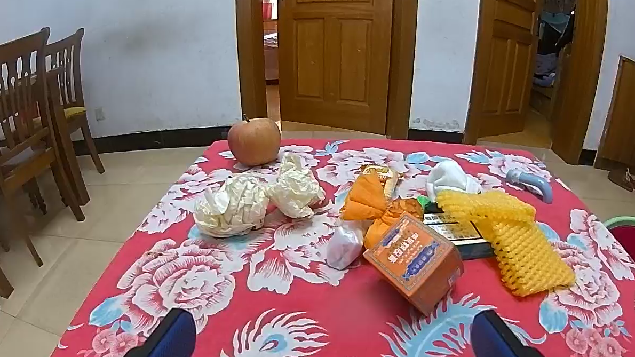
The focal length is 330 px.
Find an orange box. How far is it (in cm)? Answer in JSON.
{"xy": [418, 260], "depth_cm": 20.1}
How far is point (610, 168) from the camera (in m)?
1.875
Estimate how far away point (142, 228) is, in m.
0.301
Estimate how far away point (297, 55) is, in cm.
202.6
